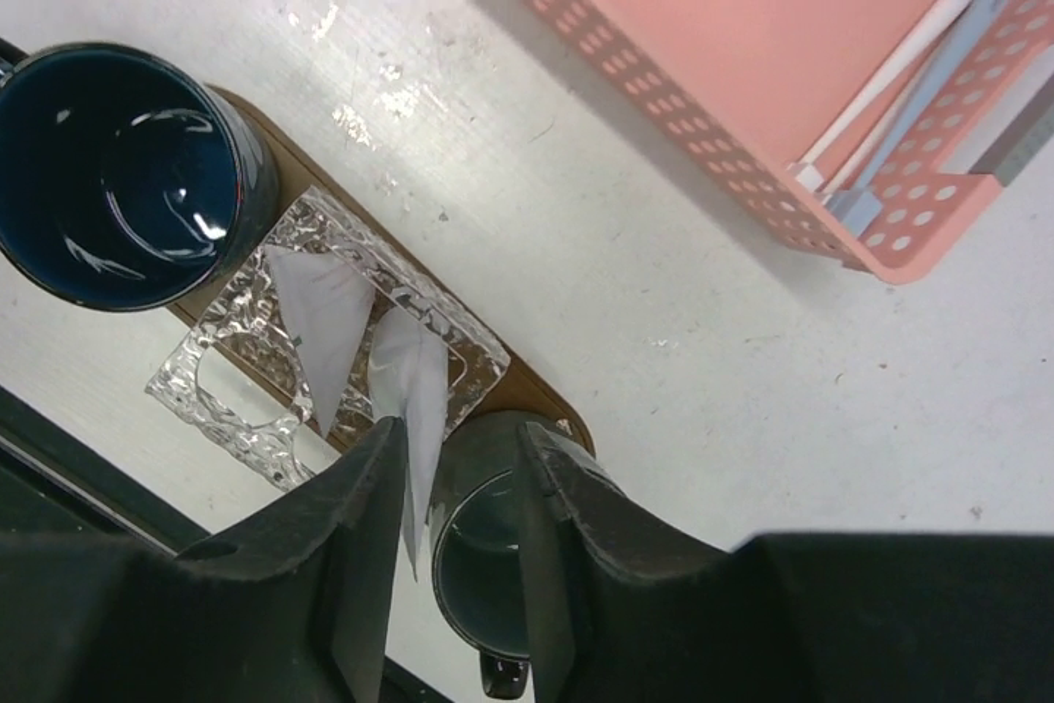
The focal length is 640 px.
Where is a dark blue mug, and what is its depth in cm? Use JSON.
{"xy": [126, 182], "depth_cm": 28.5}
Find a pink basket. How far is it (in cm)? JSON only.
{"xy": [744, 72], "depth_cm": 33.4}
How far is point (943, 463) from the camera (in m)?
0.405
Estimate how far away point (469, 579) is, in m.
0.273
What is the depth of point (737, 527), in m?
0.399
